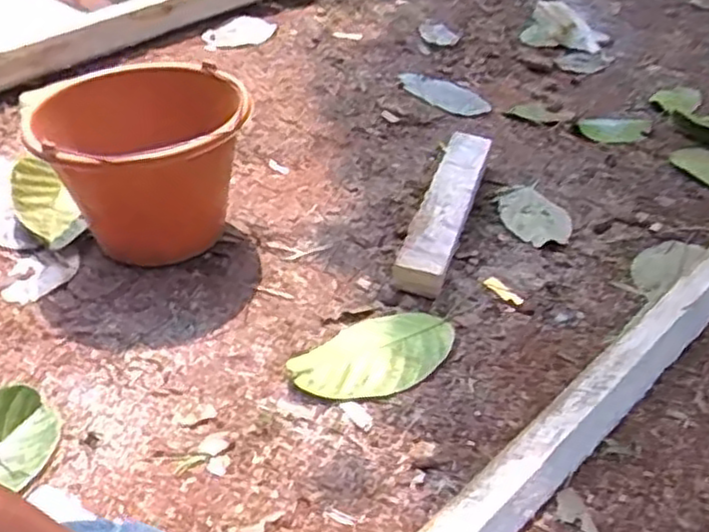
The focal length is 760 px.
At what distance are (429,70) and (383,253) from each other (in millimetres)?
524

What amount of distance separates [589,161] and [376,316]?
430mm

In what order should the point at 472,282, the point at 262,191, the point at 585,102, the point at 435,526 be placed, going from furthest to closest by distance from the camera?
the point at 585,102 > the point at 262,191 > the point at 472,282 > the point at 435,526

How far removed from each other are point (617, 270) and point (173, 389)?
512 millimetres

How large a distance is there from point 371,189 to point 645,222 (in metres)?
0.352

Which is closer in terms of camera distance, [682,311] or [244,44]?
[682,311]

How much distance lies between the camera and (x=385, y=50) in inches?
53.61

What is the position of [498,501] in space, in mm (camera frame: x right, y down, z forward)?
(117, 192, 616)

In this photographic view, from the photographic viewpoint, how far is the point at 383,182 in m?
1.038

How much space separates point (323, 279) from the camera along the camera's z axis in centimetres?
87.7

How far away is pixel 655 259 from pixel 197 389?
0.539 m

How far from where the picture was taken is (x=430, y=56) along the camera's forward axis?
4.366 ft

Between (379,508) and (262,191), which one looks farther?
(262,191)

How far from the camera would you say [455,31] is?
1.393 meters

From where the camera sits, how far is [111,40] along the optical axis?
124.9 centimetres

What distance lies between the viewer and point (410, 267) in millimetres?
849

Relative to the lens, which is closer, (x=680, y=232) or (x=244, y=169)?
(x=680, y=232)

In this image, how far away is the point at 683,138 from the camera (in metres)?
1.088

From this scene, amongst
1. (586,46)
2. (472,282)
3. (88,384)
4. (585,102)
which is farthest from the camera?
(586,46)

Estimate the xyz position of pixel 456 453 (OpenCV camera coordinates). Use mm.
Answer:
(92, 168, 680)

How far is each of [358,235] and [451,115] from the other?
337mm

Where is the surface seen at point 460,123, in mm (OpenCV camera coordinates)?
(163, -219, 1161)

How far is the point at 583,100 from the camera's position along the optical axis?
3.912 ft
